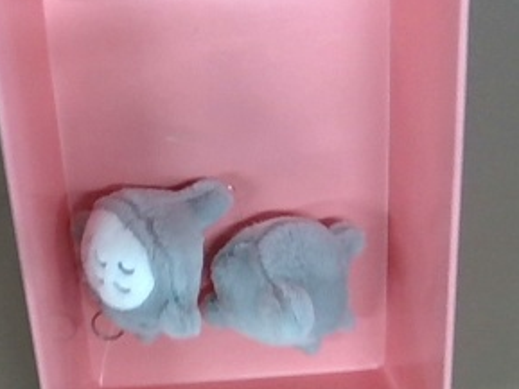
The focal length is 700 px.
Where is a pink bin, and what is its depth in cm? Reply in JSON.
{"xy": [291, 72], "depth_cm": 45.1}
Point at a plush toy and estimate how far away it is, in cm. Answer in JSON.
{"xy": [281, 276], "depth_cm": 41.4}
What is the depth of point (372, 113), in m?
0.460
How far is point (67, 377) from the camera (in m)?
0.453
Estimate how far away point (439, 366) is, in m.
0.415
